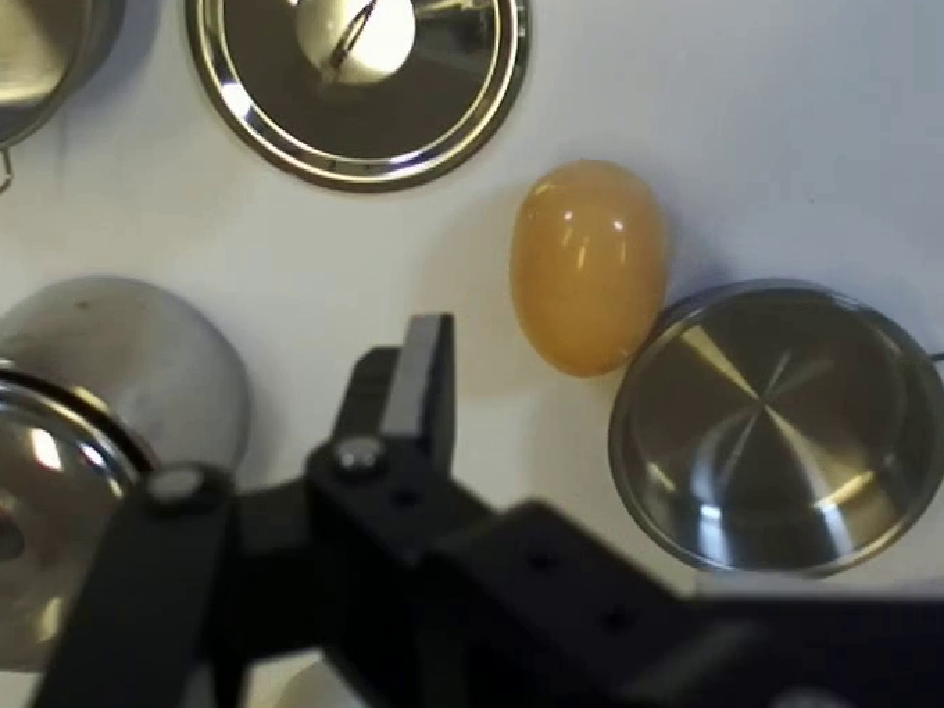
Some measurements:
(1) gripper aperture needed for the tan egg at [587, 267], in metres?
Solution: 0.044 metres
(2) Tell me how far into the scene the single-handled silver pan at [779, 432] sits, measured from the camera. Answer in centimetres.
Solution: 30.0 centimetres
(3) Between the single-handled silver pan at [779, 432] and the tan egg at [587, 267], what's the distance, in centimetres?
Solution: 8.2 centimetres
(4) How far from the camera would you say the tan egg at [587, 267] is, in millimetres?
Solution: 270 millimetres
